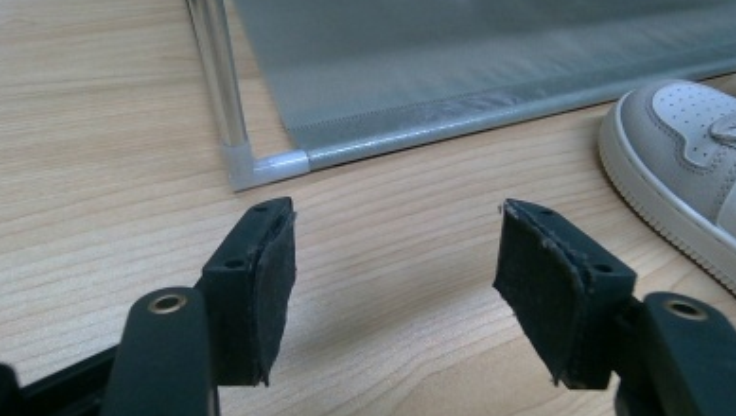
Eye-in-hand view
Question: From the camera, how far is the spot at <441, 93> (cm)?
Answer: It's roughly 23.8 centimeters from the lens.

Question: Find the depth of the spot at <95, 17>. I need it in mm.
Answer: About 250 millimeters.

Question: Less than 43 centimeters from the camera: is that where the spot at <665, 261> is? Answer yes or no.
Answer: yes

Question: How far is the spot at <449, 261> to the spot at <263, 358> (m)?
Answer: approx 0.109 meters

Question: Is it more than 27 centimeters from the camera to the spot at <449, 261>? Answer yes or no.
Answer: no

